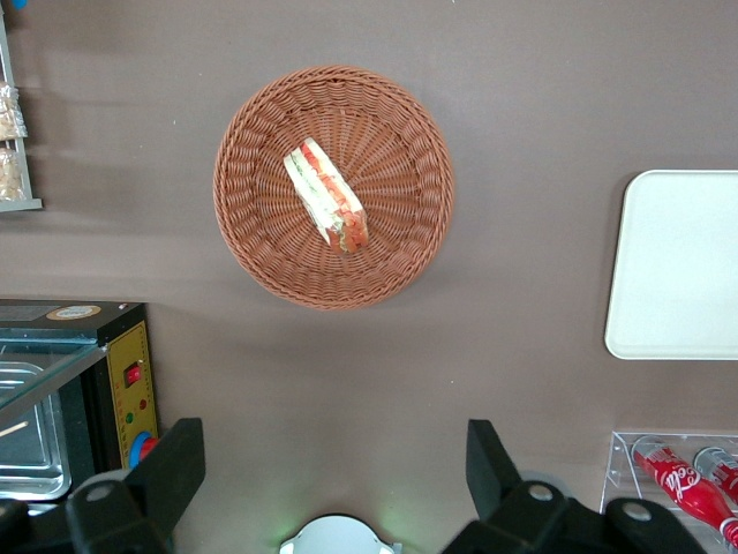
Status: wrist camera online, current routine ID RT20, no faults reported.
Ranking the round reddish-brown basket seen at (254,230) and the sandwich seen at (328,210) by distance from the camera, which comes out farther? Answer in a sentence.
The round reddish-brown basket lies farther out.
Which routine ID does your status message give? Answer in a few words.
RT20
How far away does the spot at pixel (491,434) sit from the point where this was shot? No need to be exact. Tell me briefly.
Estimated at 13 centimetres.
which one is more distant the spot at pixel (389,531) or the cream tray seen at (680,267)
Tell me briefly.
The spot at pixel (389,531), by depth.
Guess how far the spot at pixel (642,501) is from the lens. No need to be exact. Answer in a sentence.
It's roughly 10 centimetres from the lens.
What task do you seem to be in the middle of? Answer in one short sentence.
I seem to be handling food items on a table, though the exact task isn't clear.
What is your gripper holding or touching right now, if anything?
Nothing visible
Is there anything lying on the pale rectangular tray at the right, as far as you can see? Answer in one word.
No
